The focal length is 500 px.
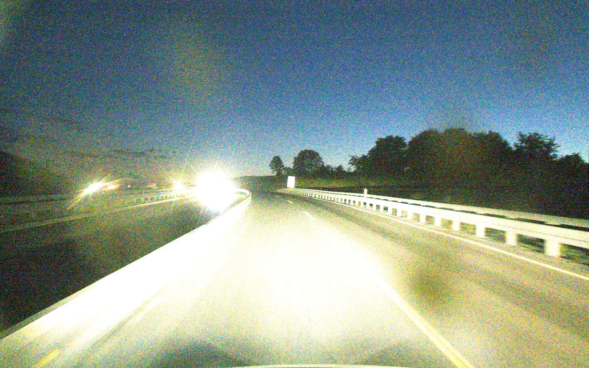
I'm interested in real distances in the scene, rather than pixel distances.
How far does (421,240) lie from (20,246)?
10.4 meters

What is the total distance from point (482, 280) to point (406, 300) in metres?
2.25

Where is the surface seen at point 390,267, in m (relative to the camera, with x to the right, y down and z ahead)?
(1.71, 1.55, 9.29)

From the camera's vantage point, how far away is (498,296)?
23.1 feet

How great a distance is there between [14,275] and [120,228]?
8420 mm

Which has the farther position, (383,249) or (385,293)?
(383,249)

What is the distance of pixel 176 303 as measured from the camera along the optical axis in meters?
6.36

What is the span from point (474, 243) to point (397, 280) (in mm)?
6115

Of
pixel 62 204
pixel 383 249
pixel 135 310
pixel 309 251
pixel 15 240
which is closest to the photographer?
pixel 135 310

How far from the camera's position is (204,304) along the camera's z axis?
625 cm

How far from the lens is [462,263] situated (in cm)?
992

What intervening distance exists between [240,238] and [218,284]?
6386 mm

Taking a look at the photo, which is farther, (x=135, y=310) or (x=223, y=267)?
(x=223, y=267)

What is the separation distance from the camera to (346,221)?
2092 centimetres

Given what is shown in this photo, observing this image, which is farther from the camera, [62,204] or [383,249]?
[62,204]

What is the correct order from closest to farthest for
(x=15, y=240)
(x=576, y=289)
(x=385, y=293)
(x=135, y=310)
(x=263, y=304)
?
(x=135, y=310)
(x=263, y=304)
(x=385, y=293)
(x=576, y=289)
(x=15, y=240)

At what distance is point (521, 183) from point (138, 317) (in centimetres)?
5349

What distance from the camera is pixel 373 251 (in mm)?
11631

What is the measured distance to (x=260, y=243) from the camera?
495 inches

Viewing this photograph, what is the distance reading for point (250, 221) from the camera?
64.6ft

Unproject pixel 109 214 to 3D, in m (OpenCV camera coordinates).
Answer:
(-9.16, 1.53, 23.87)

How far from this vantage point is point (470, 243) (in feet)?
43.8

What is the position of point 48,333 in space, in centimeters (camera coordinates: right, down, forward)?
(-183, 106, 360)
